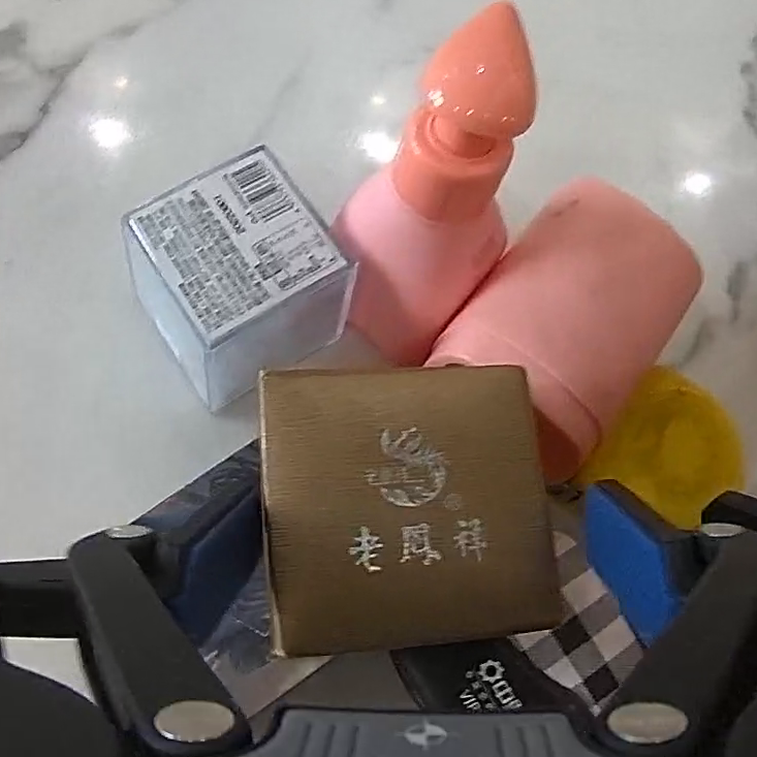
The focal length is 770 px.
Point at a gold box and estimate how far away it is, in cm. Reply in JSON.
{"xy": [405, 513], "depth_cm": 13.8}
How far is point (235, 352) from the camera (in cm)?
18.9
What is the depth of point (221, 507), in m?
0.123
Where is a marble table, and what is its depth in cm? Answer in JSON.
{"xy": [7, 38], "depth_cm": 25.5}
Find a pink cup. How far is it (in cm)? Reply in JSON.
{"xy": [575, 307], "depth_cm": 19.3}
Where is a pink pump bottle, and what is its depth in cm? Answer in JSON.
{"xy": [431, 234], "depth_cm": 18.9}
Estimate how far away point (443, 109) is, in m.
0.158
